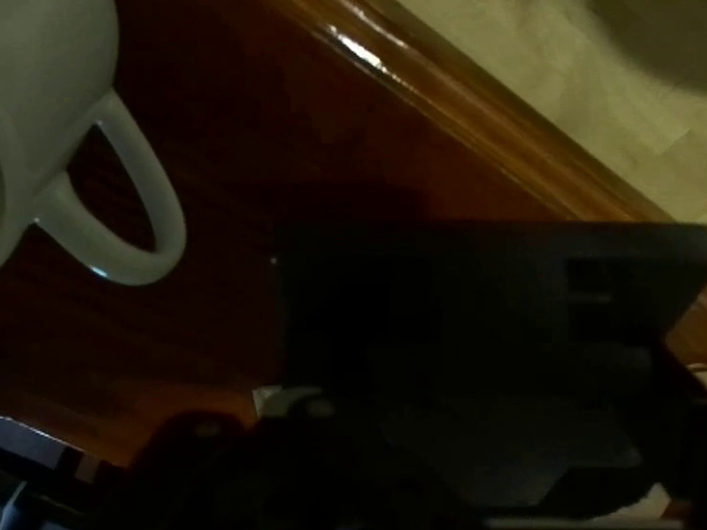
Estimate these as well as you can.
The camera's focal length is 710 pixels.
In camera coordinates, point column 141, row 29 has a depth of 222 mm.
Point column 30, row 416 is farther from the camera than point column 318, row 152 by 93 mm.
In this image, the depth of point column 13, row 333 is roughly 306 mm.
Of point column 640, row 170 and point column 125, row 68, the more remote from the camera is point column 640, row 170.
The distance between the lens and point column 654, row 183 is 431 mm.
